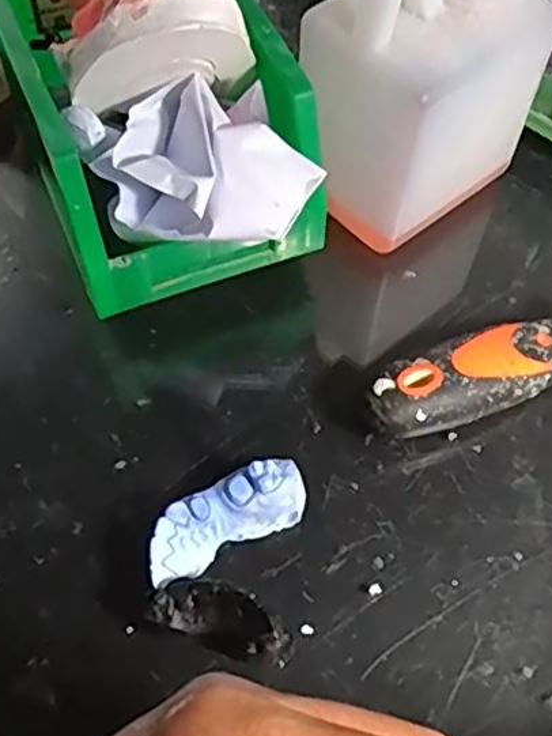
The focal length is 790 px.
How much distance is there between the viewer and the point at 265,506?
28.5 cm

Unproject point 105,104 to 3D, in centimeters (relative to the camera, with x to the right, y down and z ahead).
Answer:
(-6.8, -10.5, 31.2)

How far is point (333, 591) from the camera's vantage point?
286 mm

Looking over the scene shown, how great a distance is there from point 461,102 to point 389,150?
3.3 centimetres

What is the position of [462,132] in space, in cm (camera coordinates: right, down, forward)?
(7.7, -9.7, 32.5)

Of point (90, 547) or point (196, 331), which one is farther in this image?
point (196, 331)

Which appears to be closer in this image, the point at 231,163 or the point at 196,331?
the point at 231,163

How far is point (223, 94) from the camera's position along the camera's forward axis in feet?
1.07

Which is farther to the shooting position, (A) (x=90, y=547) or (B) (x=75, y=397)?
(B) (x=75, y=397)

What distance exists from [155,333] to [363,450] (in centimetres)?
10.2

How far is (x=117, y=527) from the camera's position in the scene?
292 mm

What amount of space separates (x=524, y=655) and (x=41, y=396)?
205 mm

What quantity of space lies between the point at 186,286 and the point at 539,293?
0.519 ft

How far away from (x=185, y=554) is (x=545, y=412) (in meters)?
0.16

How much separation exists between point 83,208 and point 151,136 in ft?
0.17

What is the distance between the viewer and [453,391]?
299 mm

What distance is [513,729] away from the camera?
0.861 ft

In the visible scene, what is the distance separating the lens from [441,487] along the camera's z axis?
30.7 cm

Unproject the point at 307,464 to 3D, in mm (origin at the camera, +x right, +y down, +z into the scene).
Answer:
(12, 37, 306)

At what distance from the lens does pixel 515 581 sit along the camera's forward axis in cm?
28.8

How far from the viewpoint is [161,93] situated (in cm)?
31.0
